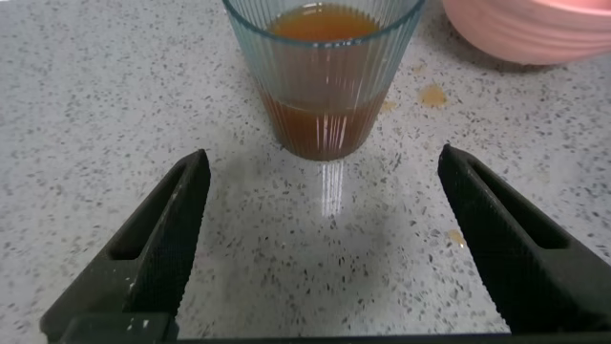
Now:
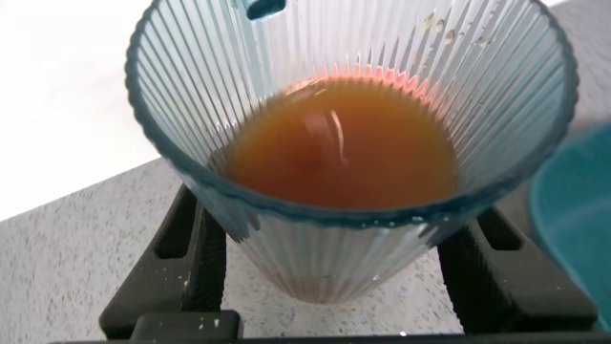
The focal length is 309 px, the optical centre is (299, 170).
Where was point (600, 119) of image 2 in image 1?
out of view
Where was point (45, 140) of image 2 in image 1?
out of view
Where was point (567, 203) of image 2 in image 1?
out of view
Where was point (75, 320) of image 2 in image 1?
[104, 122]
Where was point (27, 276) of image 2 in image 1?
[41, 66]
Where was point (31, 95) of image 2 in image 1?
out of view
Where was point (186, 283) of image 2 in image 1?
on the gripper
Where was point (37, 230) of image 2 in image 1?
[56, 19]
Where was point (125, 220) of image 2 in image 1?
[176, 26]
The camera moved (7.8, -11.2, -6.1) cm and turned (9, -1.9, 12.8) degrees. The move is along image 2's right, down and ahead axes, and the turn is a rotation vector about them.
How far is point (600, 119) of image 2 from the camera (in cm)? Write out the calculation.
In image 1: out of view, so can't triangulate
Depth ≈ 30.0 cm
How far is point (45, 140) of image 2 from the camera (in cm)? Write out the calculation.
In image 1: out of view, so can't triangulate
Depth ≈ 32.4 cm
